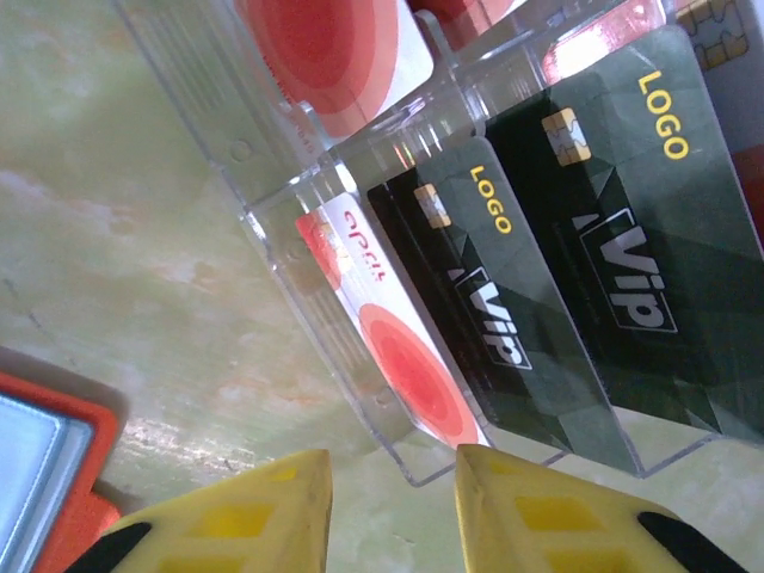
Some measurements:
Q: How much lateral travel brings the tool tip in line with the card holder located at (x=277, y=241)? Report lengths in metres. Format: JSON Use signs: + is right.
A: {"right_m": -0.038}
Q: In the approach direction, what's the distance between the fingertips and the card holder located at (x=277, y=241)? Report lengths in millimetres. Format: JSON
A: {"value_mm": 80}
